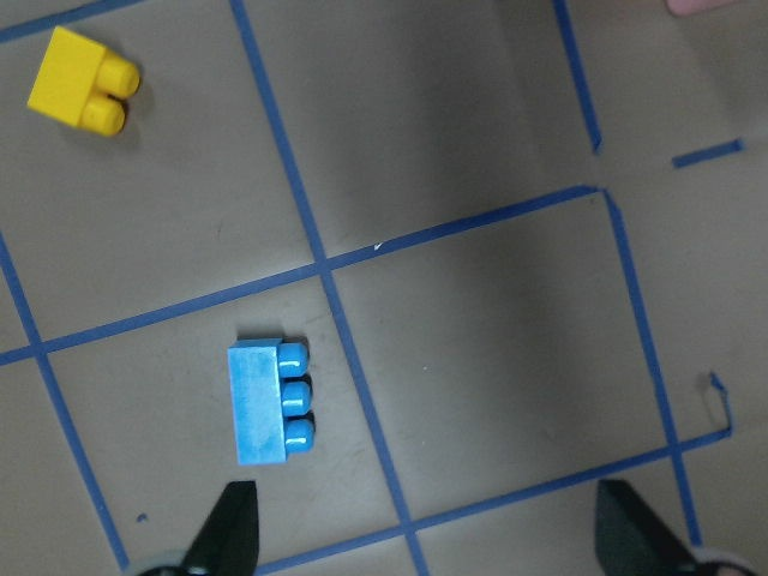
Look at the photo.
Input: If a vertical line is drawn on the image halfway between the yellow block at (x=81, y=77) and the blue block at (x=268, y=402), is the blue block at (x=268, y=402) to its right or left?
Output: Right.
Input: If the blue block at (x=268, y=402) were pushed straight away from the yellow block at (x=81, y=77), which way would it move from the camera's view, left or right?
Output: Right.
